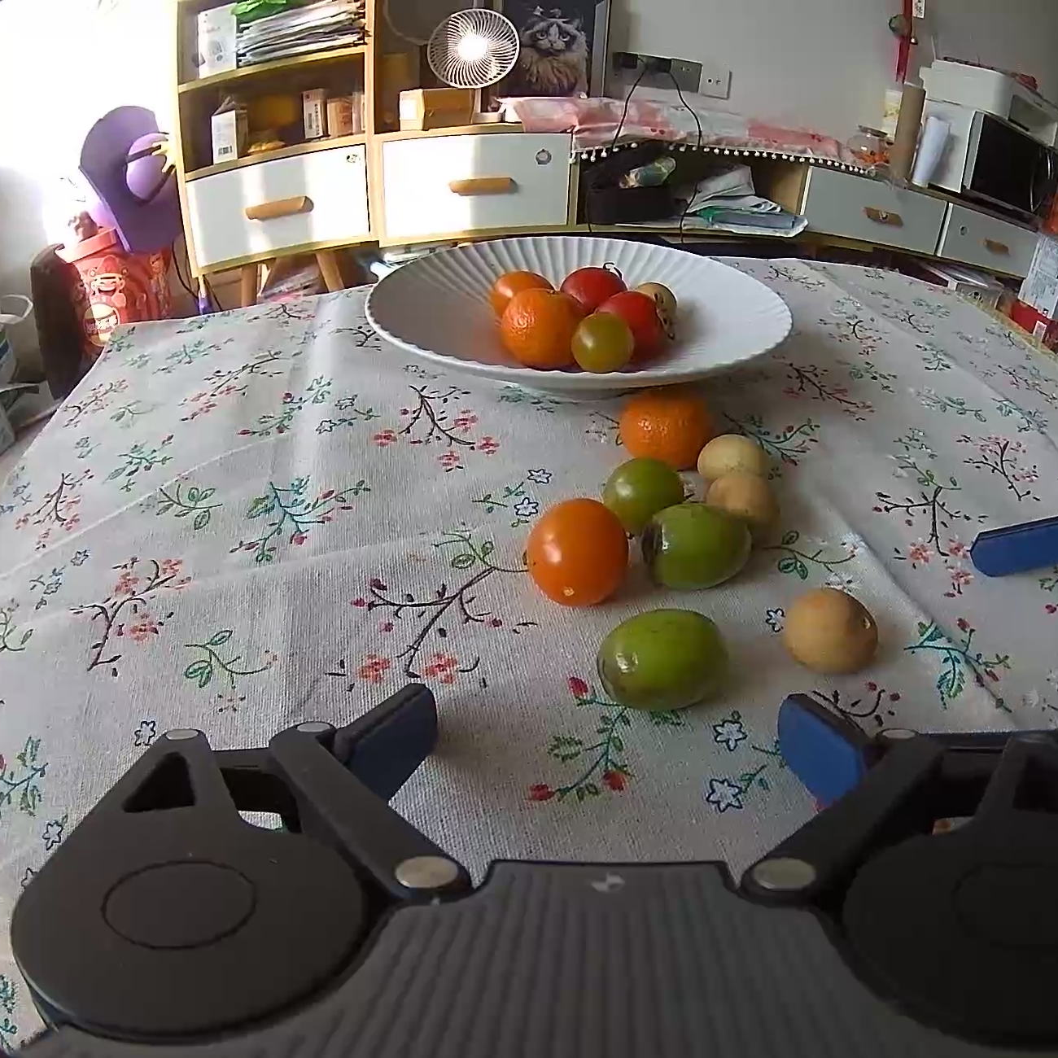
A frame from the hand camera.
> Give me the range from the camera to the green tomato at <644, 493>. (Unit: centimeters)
~20.0 centimeters
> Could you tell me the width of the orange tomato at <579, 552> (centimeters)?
~3.1 centimeters
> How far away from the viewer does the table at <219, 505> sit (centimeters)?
~20.7 centimeters
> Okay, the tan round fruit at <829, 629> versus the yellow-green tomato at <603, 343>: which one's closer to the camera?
The tan round fruit
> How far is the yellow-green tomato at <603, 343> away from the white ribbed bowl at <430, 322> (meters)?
~0.091 meters
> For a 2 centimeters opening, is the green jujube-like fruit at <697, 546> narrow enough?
No
